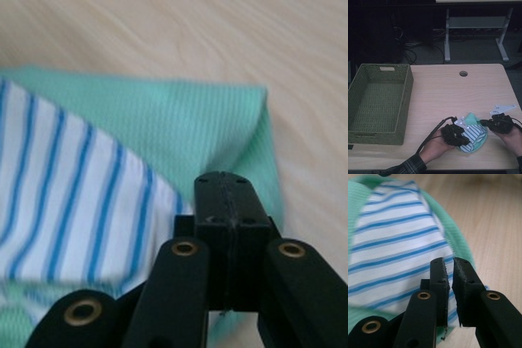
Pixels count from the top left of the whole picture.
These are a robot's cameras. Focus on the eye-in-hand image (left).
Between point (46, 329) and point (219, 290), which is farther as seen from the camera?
point (219, 290)

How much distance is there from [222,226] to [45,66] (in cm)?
17.8

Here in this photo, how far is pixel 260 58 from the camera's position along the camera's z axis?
0.190 meters

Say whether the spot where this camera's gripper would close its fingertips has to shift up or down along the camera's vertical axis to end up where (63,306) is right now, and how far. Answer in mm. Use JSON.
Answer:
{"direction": "down", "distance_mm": 17}

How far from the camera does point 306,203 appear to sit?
14.7 centimetres

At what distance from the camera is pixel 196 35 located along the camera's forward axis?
203 mm

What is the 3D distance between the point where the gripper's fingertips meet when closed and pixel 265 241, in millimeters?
43

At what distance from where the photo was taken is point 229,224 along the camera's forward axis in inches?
2.80

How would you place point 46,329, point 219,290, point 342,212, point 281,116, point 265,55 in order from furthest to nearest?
point 265,55 > point 281,116 > point 342,212 > point 219,290 > point 46,329

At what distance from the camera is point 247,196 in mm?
82

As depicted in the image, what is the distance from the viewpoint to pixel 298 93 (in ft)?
0.577

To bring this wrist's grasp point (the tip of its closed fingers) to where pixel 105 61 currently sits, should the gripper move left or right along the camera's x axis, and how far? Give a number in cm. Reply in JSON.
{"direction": "left", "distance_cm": 5.7}

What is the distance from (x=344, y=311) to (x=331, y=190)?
112mm

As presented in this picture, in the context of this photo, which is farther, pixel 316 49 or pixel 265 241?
pixel 316 49

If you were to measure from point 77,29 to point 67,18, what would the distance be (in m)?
0.015

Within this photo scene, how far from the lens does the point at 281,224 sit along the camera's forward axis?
0.142 metres

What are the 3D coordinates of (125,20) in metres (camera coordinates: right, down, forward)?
(-0.033, -0.104, 0.215)

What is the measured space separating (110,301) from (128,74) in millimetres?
158

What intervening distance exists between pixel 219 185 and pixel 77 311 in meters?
0.049

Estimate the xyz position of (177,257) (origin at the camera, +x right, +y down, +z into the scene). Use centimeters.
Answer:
(0.1, 1.7, 6.6)

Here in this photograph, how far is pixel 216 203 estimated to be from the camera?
7.9 centimetres

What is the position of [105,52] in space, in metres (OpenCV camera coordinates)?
(-0.044, -0.077, 0.202)

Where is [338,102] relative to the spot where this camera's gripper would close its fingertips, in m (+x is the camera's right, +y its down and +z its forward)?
(0.078, -0.047, 0.060)

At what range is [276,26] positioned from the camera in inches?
7.91

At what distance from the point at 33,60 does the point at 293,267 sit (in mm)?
204

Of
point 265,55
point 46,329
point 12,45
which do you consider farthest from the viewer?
point 12,45

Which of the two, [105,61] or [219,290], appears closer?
[219,290]
